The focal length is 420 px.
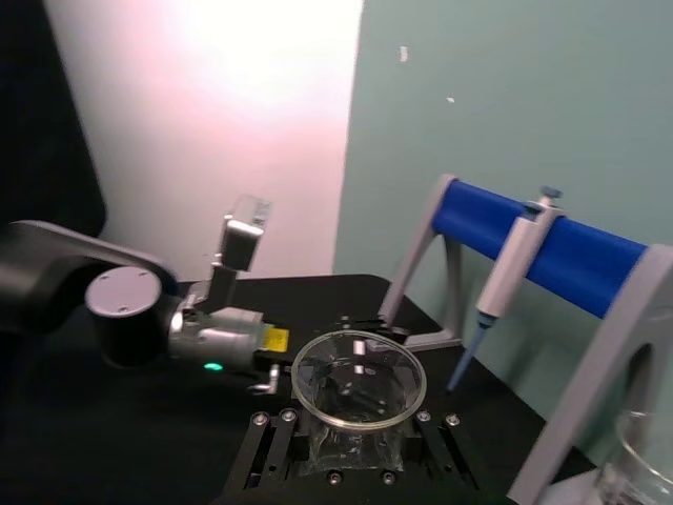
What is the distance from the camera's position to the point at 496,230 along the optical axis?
0.460 meters

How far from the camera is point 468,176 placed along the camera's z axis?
2.135 ft

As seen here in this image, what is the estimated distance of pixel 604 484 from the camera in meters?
0.353

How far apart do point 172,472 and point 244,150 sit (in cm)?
75.7

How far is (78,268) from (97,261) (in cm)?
1.6

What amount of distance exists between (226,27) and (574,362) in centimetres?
89.3

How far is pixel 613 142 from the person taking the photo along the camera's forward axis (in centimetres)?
43.7

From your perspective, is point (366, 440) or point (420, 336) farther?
point (420, 336)

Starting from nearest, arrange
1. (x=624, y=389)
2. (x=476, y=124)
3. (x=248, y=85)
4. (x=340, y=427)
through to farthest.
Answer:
(x=340, y=427), (x=624, y=389), (x=476, y=124), (x=248, y=85)

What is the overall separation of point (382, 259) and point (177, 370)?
516 millimetres

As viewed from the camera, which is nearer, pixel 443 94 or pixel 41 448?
pixel 41 448

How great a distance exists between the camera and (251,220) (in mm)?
278

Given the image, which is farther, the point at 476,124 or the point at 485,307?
the point at 476,124

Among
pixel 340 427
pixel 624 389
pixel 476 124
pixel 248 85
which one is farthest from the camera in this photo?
pixel 248 85

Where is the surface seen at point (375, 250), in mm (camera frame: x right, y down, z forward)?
(96, -4, 945)

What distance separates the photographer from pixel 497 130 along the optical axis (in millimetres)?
589

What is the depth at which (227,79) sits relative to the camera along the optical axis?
0.922 meters

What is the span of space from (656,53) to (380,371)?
0.444 m

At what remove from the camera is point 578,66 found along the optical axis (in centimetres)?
47.1

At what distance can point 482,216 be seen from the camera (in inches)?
19.04

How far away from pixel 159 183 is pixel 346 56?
1.754ft

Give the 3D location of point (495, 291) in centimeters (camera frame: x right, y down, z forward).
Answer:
(16.1, 3.9, 41.2)

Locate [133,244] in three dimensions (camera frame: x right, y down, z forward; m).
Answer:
(-0.486, -0.020, 0.998)
